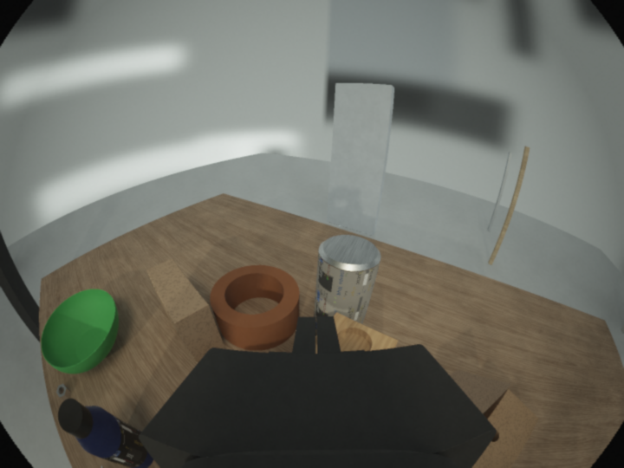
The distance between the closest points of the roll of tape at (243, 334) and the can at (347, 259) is 2.0 cm.
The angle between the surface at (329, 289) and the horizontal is 90 degrees.
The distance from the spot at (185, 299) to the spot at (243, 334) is 7.5 cm.
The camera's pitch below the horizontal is 29 degrees.
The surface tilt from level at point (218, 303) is 0 degrees.
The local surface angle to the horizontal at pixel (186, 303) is 0 degrees.
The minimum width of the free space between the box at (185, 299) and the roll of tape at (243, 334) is 0.8 cm.
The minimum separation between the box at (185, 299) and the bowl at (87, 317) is 6.6 cm.
